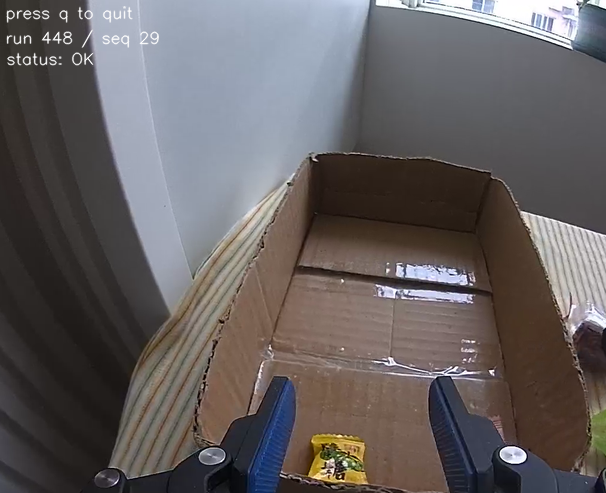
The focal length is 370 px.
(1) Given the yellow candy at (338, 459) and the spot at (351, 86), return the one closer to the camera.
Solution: the yellow candy at (338, 459)
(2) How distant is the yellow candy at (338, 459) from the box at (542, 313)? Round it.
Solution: about 14 centimetres
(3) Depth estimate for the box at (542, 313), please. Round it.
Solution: about 17 centimetres
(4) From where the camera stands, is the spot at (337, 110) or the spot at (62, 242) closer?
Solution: the spot at (62, 242)
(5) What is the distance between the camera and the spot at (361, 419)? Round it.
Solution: about 18 centimetres
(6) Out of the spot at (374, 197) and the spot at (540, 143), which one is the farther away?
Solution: the spot at (540, 143)
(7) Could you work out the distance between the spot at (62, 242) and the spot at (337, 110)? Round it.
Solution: about 47 centimetres
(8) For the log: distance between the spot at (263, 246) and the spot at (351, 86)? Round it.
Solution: about 52 centimetres
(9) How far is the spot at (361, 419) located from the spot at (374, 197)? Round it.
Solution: about 20 centimetres
